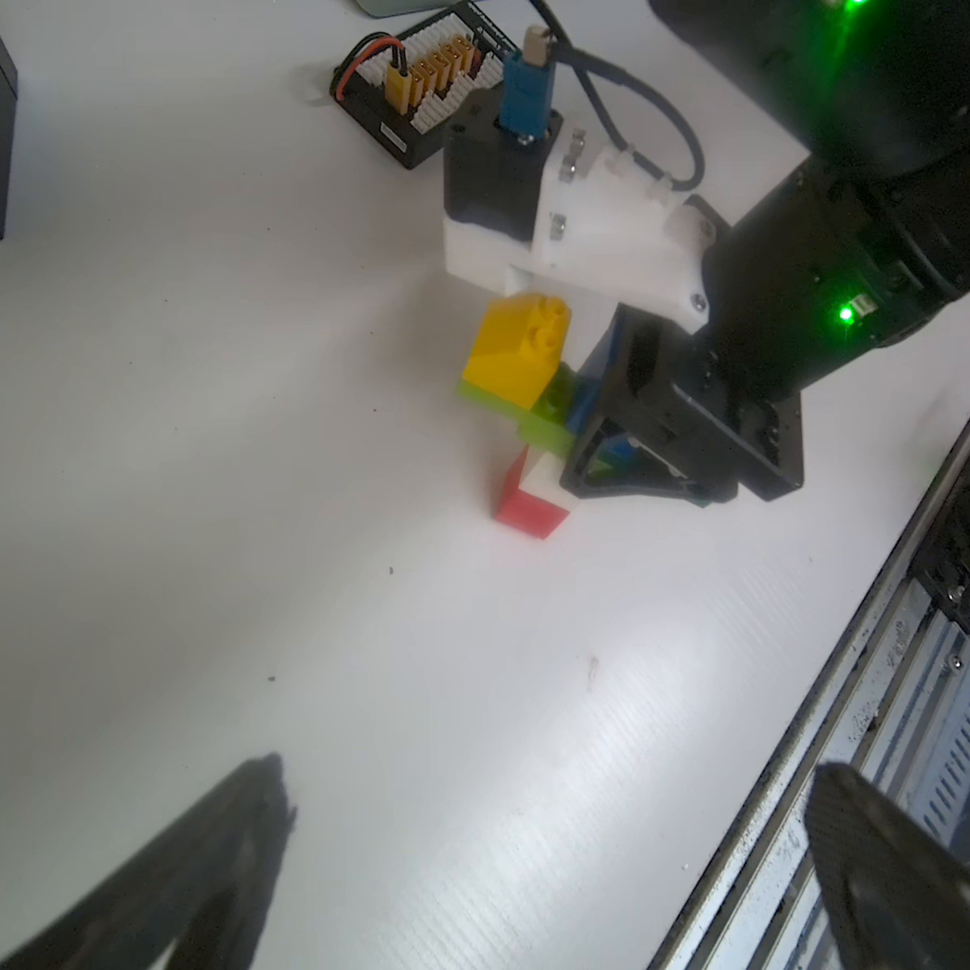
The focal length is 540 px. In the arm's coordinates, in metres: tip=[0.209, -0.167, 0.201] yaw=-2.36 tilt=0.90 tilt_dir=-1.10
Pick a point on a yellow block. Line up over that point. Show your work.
Yellow block: at (516, 357)
Going straight down, the gripper lands at: (407, 740)
Offset right in the image ≈ 0.017 m
Offset up in the image ≈ 0.137 m
Image right, in the arm's axes = (cos(yaw), sin(yaw)) = (cos(-2.36), sin(-2.36)) = (-0.710, -0.704)
Image up, in the arm's axes = (-sin(yaw), cos(yaw)) = (0.704, -0.710)
Move = offset right × image right + offset up × image up = 0.017 × (-0.710, -0.704) + 0.137 × (0.704, -0.710) = (0.084, -0.109) m
Target = tip + move = (0.209, -0.167) + (0.084, -0.109) = (0.293, -0.276) m
Distance to move = √(0.084² + (-0.109)²) = 0.138 m
Lined up already (within 0.02 m)? 0.138 ≥ 0.02, so no
